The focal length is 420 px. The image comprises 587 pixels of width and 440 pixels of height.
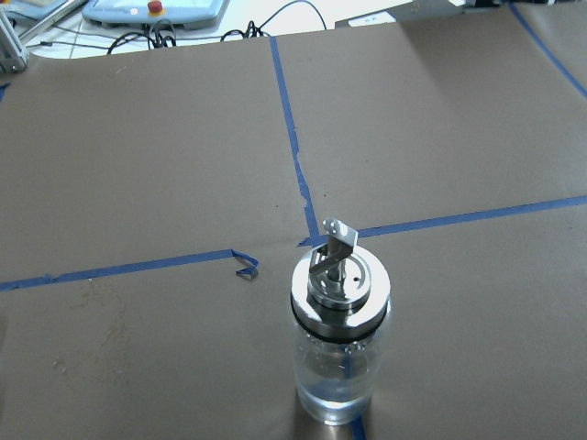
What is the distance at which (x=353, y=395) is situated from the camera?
28.0 centimetres

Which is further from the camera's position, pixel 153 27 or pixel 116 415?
pixel 153 27

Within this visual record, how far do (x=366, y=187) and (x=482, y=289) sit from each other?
16.1 cm

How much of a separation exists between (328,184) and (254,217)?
94 millimetres

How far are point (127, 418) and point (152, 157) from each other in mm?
299

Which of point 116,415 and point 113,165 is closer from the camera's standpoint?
point 116,415

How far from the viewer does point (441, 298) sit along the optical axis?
0.392 m

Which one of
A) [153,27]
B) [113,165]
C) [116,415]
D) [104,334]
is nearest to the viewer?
[116,415]

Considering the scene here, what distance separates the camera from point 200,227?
1.475ft

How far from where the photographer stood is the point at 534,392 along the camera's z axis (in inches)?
13.34

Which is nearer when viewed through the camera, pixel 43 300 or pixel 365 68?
pixel 43 300

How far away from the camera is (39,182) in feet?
1.627

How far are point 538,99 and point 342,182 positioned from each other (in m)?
0.308

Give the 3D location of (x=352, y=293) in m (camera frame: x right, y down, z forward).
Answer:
(0.029, 0.037, 0.210)

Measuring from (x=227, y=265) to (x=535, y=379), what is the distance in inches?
11.29

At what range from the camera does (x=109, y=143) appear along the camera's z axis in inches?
21.04

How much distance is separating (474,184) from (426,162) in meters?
0.059

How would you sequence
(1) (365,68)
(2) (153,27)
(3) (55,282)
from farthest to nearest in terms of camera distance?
1. (2) (153,27)
2. (1) (365,68)
3. (3) (55,282)

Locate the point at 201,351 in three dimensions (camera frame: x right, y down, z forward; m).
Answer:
(-0.081, 0.115, 0.367)

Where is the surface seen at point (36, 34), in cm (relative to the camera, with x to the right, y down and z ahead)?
(-52.2, -37.3, 85.2)

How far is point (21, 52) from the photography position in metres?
0.614

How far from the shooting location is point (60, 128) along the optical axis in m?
0.554

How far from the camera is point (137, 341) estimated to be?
374mm
